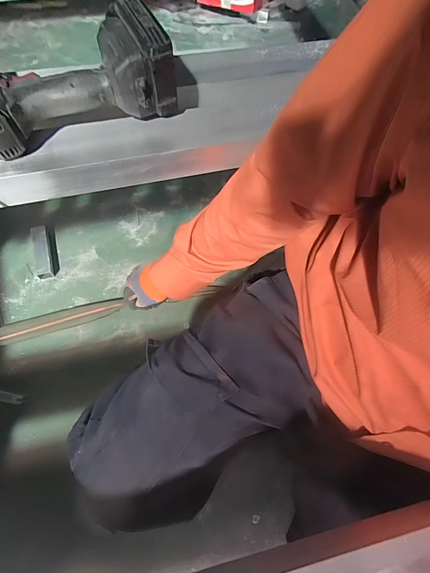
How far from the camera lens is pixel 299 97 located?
0.903 ft

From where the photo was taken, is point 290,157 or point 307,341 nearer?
point 290,157

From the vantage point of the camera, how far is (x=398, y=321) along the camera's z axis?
22.4 centimetres

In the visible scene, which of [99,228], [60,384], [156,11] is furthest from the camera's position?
[156,11]

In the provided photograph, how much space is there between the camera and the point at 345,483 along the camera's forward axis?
43.8cm

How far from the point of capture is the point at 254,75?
0.46m

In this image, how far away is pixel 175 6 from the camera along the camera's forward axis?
5.386 ft

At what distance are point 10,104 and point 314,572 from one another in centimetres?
48.8

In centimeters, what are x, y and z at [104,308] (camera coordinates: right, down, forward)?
(-30.6, 6.6, 84.8)

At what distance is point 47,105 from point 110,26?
10.7 centimetres

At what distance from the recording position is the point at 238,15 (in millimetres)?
1624

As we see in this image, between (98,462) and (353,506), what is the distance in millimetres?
362

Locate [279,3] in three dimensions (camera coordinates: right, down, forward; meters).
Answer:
(0.328, -1.448, 1.743)

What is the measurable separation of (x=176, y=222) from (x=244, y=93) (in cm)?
61.4

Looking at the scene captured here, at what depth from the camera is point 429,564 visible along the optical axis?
0.22 meters

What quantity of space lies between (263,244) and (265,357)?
0.493 feet

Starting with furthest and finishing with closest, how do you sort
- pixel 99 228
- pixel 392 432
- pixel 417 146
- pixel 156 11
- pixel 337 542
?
pixel 156 11
pixel 99 228
pixel 392 432
pixel 337 542
pixel 417 146

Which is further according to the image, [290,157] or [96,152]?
[96,152]

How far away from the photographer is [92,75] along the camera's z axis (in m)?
0.35

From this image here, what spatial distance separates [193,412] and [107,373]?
0.56 metres

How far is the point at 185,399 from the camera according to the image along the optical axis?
0.31 m

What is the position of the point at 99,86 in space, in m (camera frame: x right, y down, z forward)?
(-0.123, -0.210, 0.343)

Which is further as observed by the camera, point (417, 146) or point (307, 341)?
point (307, 341)
